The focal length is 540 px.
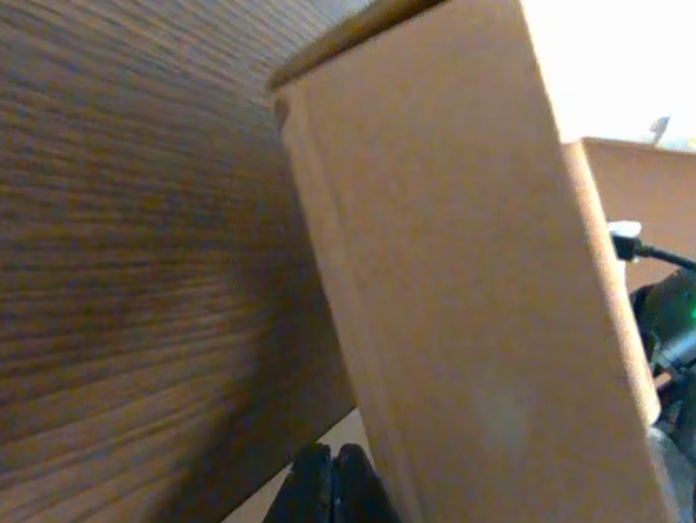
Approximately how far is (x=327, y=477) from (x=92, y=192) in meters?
0.069

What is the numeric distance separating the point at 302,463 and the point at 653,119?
0.789m

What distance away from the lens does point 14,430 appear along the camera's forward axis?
0.320 feet

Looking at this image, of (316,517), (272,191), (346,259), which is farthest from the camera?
(272,191)

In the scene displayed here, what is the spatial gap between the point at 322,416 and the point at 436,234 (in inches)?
6.45

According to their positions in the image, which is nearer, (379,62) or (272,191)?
(379,62)

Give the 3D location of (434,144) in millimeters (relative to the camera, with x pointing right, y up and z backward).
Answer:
(12, 17, -78)

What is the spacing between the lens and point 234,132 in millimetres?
140

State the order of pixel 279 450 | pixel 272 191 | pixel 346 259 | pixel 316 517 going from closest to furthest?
1. pixel 316 517
2. pixel 346 259
3. pixel 272 191
4. pixel 279 450

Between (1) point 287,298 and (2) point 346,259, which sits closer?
(2) point 346,259

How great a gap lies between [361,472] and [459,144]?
0.161 ft

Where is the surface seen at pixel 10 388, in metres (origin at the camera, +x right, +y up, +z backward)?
(-0.061, -0.023, -0.096)

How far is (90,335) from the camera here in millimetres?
110

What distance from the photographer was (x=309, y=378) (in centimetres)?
21.0

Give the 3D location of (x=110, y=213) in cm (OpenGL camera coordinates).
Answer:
(-4.8, 1.0, -10.9)

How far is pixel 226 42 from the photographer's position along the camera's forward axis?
0.130m

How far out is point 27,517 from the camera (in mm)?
104

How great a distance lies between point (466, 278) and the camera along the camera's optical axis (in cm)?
8.1

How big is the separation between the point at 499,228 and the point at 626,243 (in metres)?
0.287

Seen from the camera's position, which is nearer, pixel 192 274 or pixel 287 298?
pixel 192 274

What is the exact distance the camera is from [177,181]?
12.4cm

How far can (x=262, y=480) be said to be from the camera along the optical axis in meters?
0.190

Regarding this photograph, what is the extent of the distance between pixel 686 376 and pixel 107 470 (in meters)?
0.374
